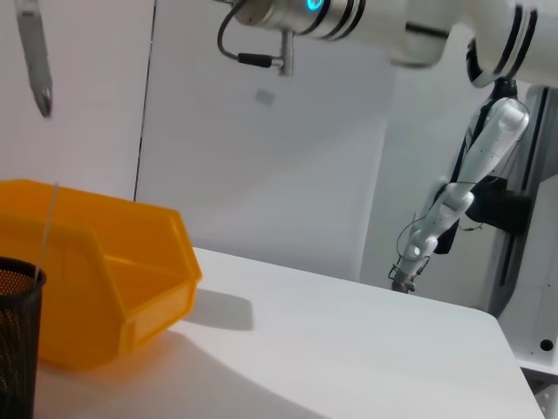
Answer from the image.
camera to the surface at (463,331) longer than camera to the surface at (534,96)?
Answer:
no
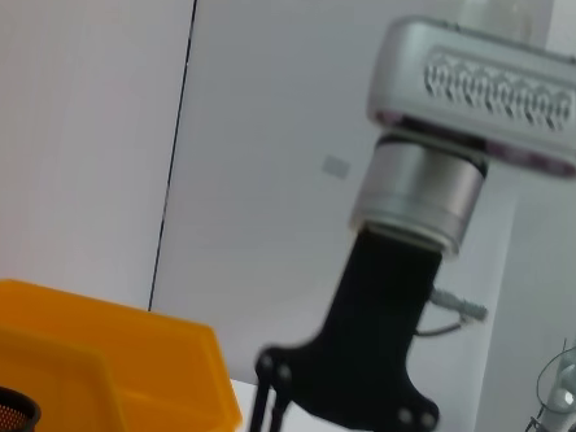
camera to the surface at (88,275) longer than camera to the surface at (426,280)?
Answer:
yes
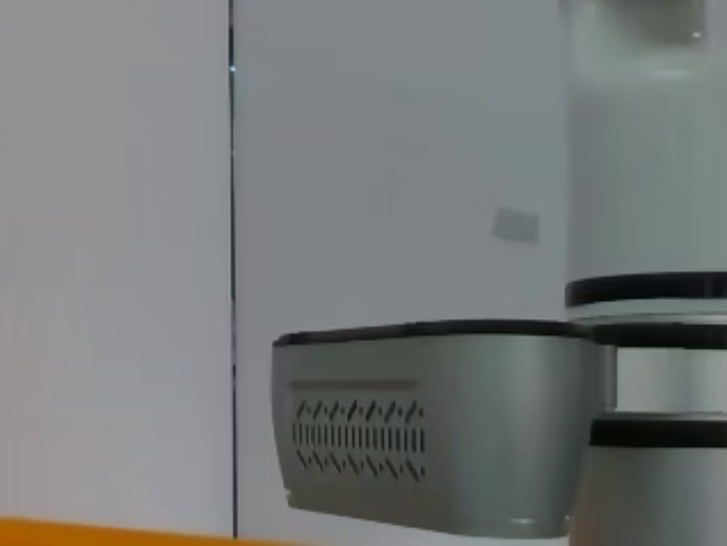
camera to the surface at (197,142) longer than camera to the surface at (698,284)?
Answer:
yes
